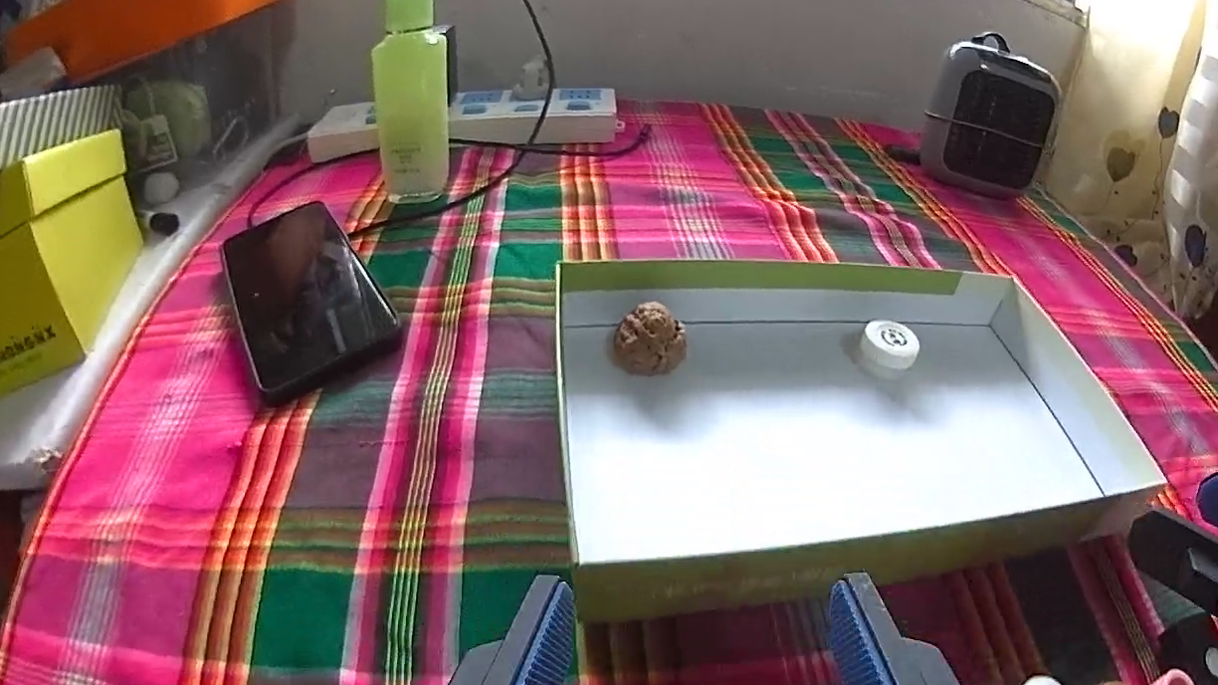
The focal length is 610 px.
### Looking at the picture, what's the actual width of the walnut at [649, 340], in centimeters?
About 3.0cm.

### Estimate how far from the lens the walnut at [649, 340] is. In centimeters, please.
That's 24.1cm.

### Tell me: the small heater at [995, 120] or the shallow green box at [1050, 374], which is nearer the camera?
The shallow green box is closer to the camera.

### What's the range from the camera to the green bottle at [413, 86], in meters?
It's roughly 0.293m from the lens.

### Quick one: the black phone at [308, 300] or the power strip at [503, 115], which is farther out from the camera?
The power strip, I'd say.

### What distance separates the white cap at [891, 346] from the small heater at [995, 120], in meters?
Estimated: 0.326m.

